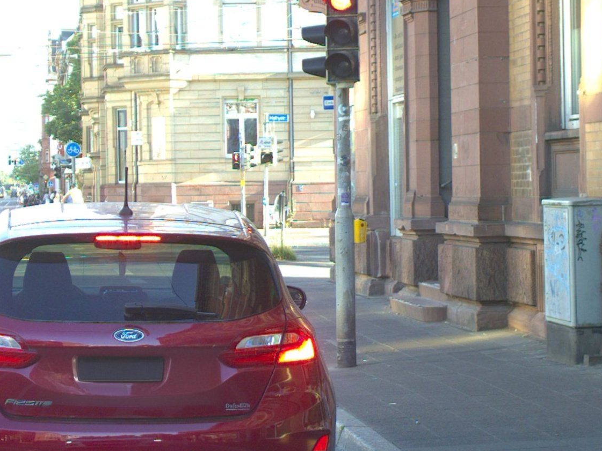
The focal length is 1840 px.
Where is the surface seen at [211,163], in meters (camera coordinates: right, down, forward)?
(-3.20, -2.20, 65.54)

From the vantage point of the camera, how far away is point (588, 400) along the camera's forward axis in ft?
40.2

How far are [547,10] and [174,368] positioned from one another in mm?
10336

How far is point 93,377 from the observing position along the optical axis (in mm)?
6895

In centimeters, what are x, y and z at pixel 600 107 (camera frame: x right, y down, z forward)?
(245, -96, 1519)

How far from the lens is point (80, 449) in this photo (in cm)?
677

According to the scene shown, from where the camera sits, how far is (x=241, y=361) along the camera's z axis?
6.99 meters

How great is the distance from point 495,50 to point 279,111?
48232 mm

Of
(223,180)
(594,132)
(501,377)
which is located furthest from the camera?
(223,180)

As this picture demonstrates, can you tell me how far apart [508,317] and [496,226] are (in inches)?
34.1

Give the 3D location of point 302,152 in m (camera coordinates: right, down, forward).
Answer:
(0.05, -2.61, 65.58)

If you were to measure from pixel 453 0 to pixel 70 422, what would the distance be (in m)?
13.9

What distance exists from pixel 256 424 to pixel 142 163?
65.1 meters

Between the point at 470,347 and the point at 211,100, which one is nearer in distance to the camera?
the point at 470,347

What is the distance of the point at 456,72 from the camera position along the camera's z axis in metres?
20.3

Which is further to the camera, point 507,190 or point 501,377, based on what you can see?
point 507,190

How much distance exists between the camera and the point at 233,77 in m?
65.5

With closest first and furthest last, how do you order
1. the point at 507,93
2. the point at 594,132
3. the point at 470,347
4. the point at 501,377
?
the point at 501,377
the point at 594,132
the point at 470,347
the point at 507,93

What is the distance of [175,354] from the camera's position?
6.94 metres

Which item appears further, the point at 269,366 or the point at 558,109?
the point at 558,109

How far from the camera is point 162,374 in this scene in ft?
22.7

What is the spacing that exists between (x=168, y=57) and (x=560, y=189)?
4958cm

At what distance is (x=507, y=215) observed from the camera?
17.5 metres
